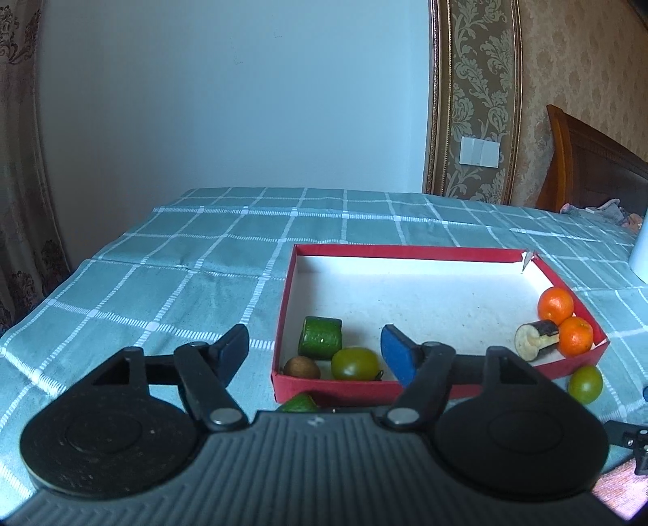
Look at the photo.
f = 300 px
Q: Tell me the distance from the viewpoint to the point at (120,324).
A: About 10.0 inches from the camera.
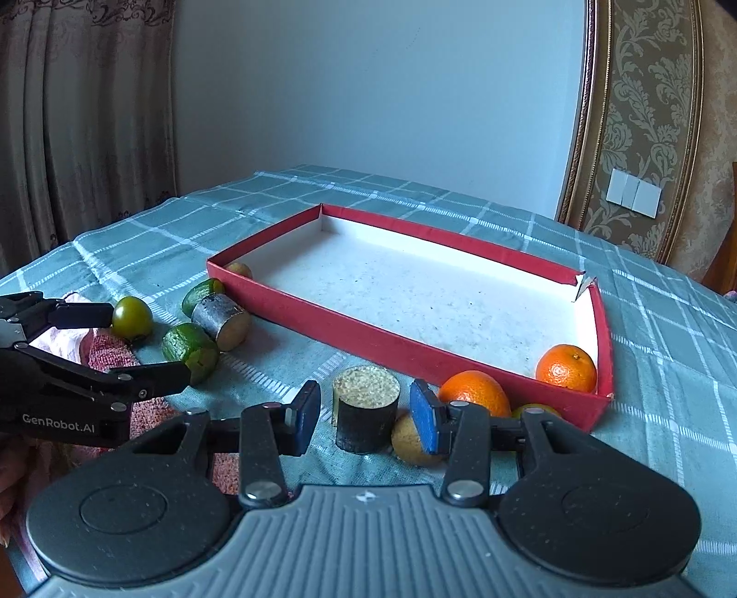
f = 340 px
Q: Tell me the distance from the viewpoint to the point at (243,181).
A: About 24.6 inches from the camera.
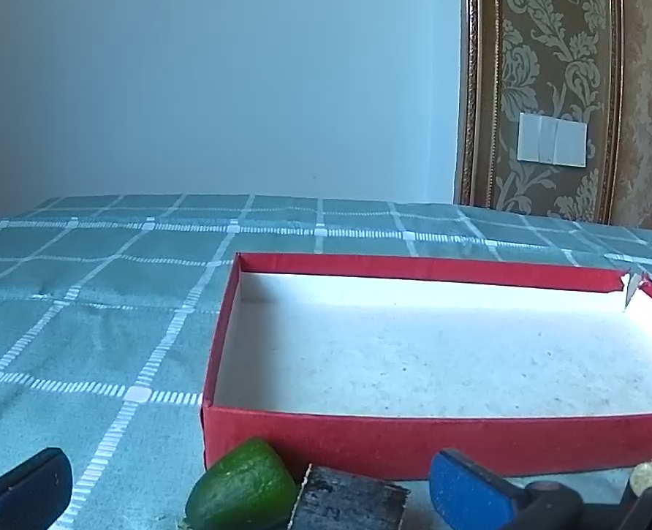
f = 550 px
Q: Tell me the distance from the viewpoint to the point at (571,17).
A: About 35.7 inches from the camera.
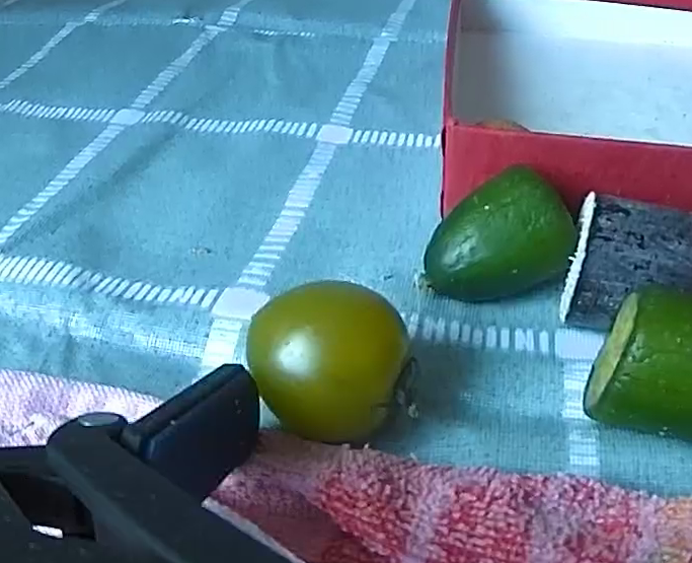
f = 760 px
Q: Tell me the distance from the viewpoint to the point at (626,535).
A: About 4.8 inches from the camera.
